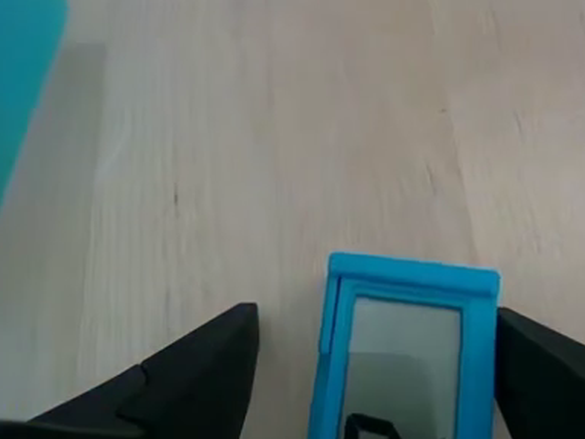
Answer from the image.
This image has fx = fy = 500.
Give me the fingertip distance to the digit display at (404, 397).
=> About 0.023 m straight-line.
